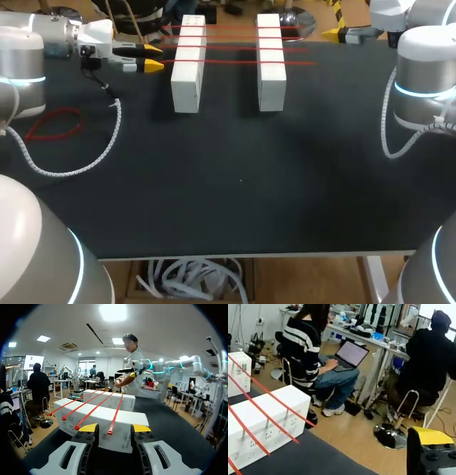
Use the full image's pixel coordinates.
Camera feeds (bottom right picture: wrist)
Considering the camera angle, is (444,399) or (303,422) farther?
(444,399)

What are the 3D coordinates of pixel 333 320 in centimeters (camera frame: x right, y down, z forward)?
(-7.9, -77.6, 192.9)

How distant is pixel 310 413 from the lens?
168.3 centimetres

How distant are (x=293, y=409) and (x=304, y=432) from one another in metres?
0.13

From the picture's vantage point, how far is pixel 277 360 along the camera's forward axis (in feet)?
8.29

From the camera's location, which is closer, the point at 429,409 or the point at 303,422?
the point at 303,422

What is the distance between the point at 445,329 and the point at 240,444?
1.51 metres

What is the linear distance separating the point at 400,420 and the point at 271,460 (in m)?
1.48

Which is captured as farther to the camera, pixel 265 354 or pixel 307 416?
pixel 265 354

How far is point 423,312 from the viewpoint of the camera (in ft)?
5.80

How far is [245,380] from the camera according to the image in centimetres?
45.1

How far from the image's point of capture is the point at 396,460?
4.786 ft

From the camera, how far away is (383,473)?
51.40 inches

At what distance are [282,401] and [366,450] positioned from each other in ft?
4.32

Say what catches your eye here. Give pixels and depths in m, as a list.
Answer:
- blocks (239, 429): 0.236 m

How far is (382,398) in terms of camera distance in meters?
2.37

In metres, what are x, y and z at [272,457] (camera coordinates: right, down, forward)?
(-0.134, 0.147, 0.334)

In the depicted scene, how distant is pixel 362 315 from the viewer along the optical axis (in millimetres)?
3749
